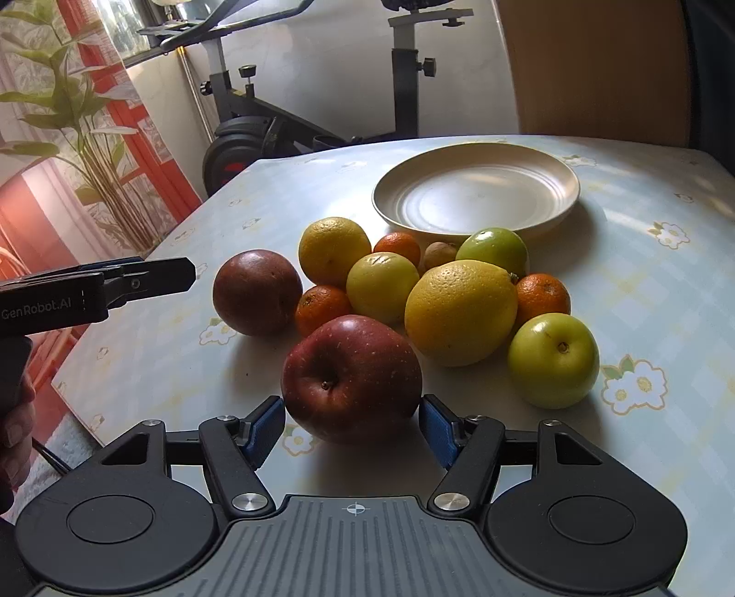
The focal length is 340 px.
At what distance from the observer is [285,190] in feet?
1.544

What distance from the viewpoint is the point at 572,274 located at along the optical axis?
206 millimetres

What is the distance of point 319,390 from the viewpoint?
0.412 ft

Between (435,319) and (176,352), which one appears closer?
(435,319)

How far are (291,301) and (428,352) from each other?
0.363 feet

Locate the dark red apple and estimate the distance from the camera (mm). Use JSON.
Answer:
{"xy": [257, 292], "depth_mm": 228}

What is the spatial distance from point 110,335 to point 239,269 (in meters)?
0.267

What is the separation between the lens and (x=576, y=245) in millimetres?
222

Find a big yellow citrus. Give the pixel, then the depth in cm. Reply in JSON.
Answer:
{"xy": [460, 312], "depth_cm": 16.1}

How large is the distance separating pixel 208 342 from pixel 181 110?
1314 millimetres

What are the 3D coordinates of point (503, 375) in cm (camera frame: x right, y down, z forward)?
(8.4, 2.8, 17.5)

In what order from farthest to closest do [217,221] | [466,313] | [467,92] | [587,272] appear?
[467,92] → [217,221] → [587,272] → [466,313]

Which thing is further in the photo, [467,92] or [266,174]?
[467,92]

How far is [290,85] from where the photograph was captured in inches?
40.69

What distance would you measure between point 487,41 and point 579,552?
1.154 m

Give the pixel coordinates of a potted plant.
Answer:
[78, 115]

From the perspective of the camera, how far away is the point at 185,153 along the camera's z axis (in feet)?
3.775

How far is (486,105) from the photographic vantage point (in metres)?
0.862

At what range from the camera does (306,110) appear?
3.610 feet

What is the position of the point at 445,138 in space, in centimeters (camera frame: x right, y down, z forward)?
(14.5, -28.6, 46.4)

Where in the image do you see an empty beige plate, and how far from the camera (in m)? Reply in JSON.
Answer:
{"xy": [473, 193], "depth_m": 0.307}
